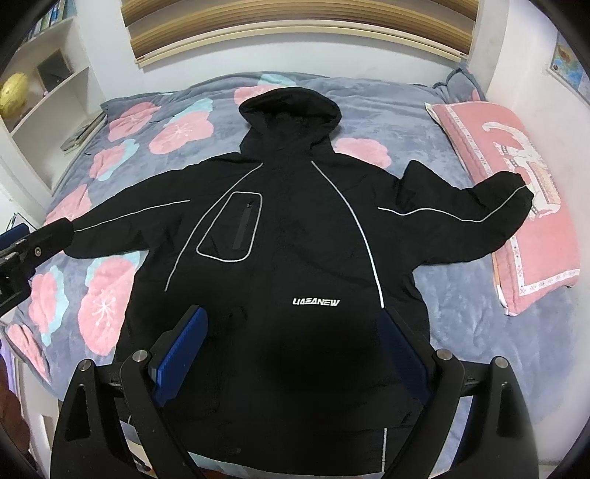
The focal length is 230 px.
point (322, 376) distance to camera (millimeters) = 296
extra camera distance point (234, 86) compared to point (472, 280) (millimeters) = 354
point (194, 85) vs point (337, 320) closest = point (337, 320)
point (140, 301) distance from lens (millimeters) = 351
point (259, 221) depth from viewpoint (millimeters) = 440
distance between point (259, 221) and point (234, 86) (millimeters) = 669
est. distance point (337, 320) to point (140, 301) (millimeters) = 368
